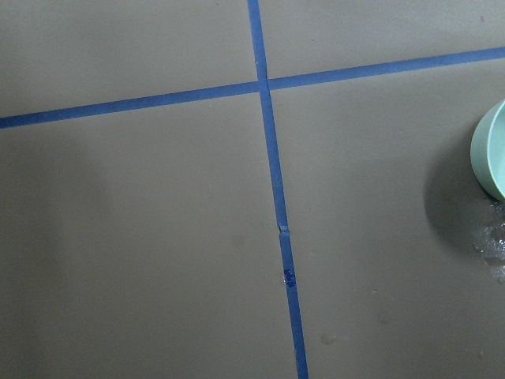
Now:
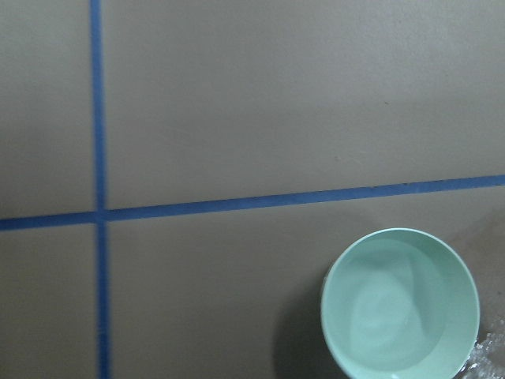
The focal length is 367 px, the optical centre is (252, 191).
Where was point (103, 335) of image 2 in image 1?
[275, 188]
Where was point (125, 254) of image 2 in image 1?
[288, 119]
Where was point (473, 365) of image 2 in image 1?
out of view
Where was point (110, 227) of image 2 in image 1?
[272, 94]
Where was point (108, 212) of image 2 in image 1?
[269, 81]
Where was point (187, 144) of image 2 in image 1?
[337, 12]
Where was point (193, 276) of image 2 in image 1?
[350, 136]
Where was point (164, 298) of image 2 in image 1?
[325, 156]
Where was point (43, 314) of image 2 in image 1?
[223, 172]
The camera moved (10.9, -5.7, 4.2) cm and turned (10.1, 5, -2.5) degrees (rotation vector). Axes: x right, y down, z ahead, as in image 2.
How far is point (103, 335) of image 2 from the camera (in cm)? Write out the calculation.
Same point in image 1: (275, 188)
Lens distortion: small
With the camera's turn undone = (275, 188) rotated by (-10.1, -5, 2.5) degrees = (242, 254)
Parallax in x = 242 - 103 = 139 px
Pixels from centre = 242 - 252 = -10 px
Depth = (focal length * move right - pixels from centre * move ahead) / parallax = (367 * 10.9 - (-10) * 4.2) / 139 = (4000.3 - (-42)) / 139 = 4042.3 / 139 = 29.1 cm
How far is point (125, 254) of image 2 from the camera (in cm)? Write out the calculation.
Same point in image 1: (288, 119)
Lens distortion: small
With the camera's turn undone = (288, 119) rotated by (-10.1, -5, 2.5) degrees = (257, 186)
Parallax in x = 257 - 125 = 132 px
Pixels from centre = 257 - 252 = 5 px
Depth = (focal length * move right - pixels from centre * move ahead) / parallax = (367 * 10.9 - 5 * 4.2) / 132 = (4000.3 - 21) / 132 = 3979.3 / 132 = 30.1 cm
